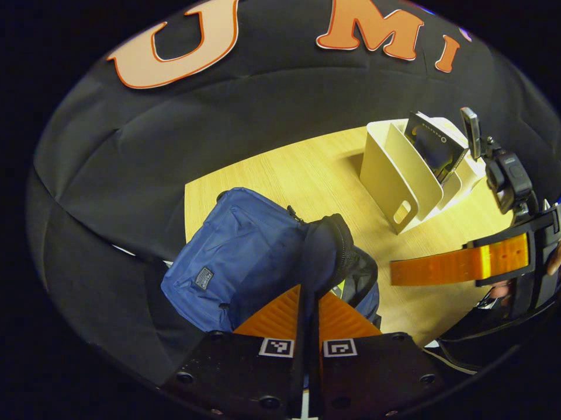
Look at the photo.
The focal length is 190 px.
For this image, determine the depth of pixel x=446, y=234. Answer in centimetres. A rough figure will do. Reply in plain English. Approximately 37 centimetres.
Can you tell if pixel x=400, y=185 is closer to the camera than pixel x=221, y=163? Answer yes or no. yes
How far away from the viewer does pixel x=407, y=140 sit (centimetres)? A rough figure will do. Reply in plain English. I'd say 33 centimetres.
Tell me how far into the scene pixel x=347, y=108 sits, measured from the camera. Answer in centimetres. A rough figure will do. Reply in plain English. Roughly 50 centimetres from the viewpoint.
What's the distance to pixel x=294, y=250 from the camera position (centimetres)? A rough figure will do. Reply in plain English. Estimated at 35 centimetres.
Pixel x=248, y=98 — depth (centimetres)? A rough figure will do. Reply in plain English. Roughly 40 centimetres from the viewpoint.
